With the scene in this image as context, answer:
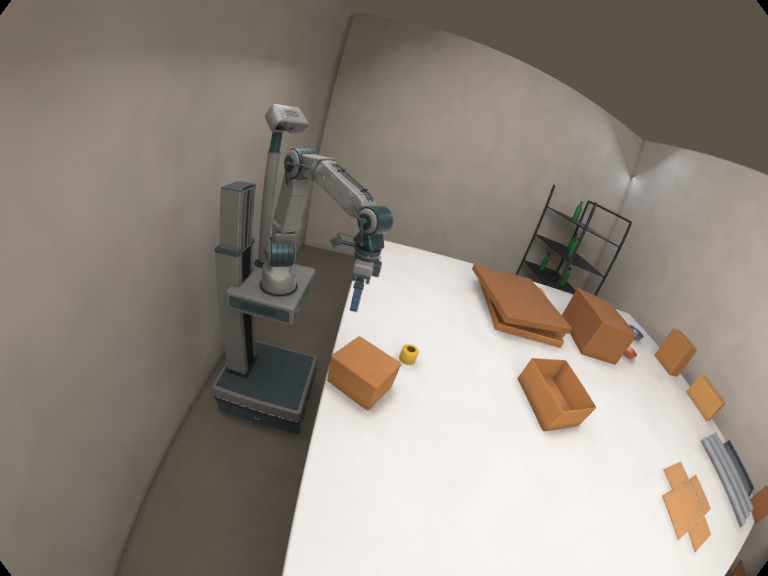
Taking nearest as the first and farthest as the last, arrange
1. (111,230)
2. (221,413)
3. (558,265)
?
1. (111,230)
2. (221,413)
3. (558,265)

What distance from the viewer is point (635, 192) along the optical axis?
261.8 cm

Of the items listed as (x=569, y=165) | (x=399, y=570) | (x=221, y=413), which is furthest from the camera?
(x=569, y=165)

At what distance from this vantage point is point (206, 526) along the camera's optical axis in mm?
776

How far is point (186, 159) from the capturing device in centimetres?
87.7

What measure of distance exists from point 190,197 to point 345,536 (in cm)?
134.1

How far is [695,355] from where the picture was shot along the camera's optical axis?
1.499m

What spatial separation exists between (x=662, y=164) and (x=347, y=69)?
157.32 inches

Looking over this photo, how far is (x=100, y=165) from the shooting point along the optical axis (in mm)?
461

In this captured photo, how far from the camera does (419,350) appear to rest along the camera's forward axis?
1.168 meters

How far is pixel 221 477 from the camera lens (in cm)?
102.0

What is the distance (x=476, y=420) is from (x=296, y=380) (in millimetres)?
955

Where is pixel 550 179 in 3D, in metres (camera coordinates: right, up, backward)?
(2.028, 1.322, -2.874)

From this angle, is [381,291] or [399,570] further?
[381,291]

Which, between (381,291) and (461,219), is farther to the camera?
(461,219)

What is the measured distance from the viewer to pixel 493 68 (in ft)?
7.517

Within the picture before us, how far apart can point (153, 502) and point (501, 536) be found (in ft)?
4.825

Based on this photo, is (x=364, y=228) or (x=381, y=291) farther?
(x=381, y=291)

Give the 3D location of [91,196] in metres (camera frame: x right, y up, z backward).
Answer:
(-0.829, 0.259, -0.464)

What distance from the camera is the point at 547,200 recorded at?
116.03 inches

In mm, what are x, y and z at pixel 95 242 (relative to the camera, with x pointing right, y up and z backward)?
(-863, 136, -526)

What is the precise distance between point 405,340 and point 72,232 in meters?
1.280

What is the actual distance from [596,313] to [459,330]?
3.051ft
